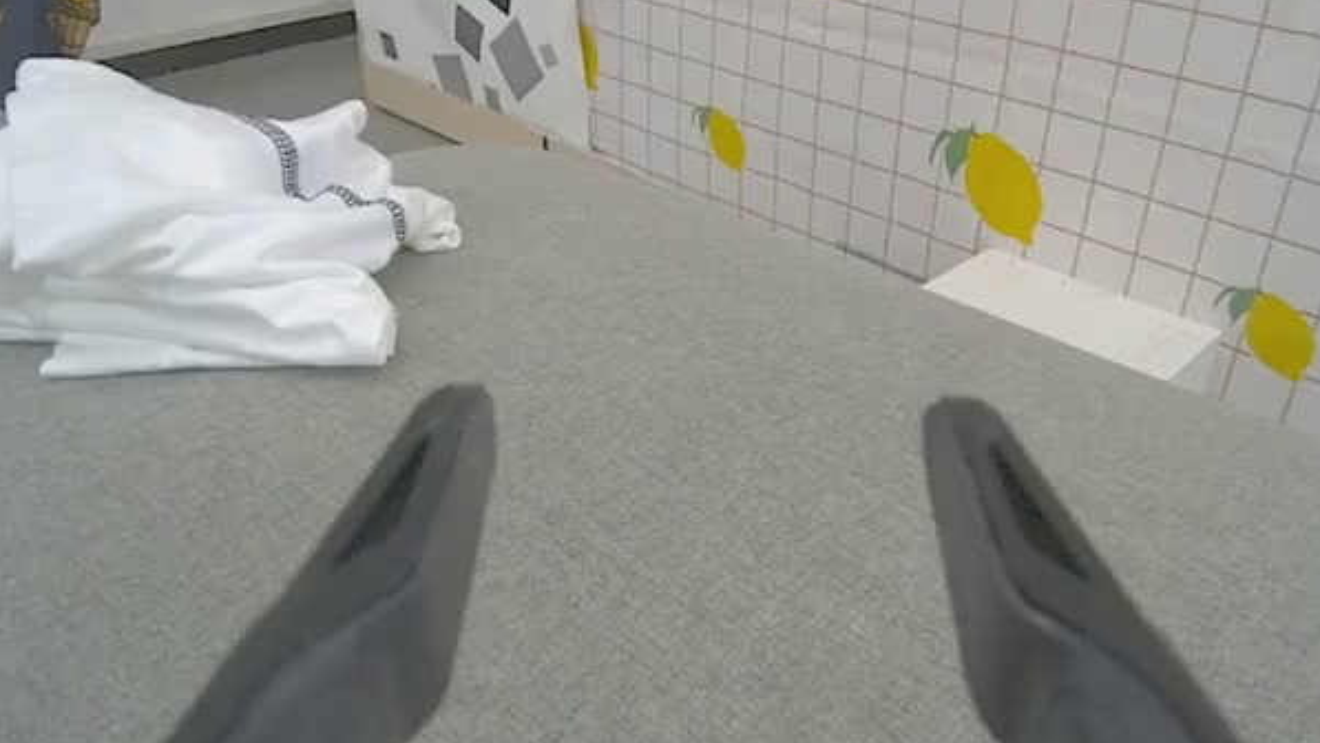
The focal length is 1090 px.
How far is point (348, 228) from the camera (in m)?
0.423
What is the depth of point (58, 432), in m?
0.380
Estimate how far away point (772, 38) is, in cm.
111.6
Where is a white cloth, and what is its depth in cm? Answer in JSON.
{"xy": [164, 231], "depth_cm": 38.0}
